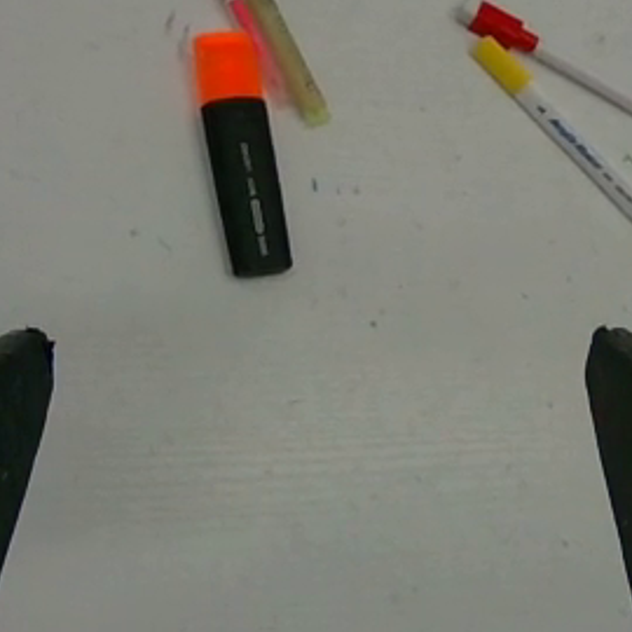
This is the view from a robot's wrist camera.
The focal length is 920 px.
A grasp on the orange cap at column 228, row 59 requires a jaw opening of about 2.5 cm.
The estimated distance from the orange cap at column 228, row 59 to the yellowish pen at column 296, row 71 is 3.2 cm.
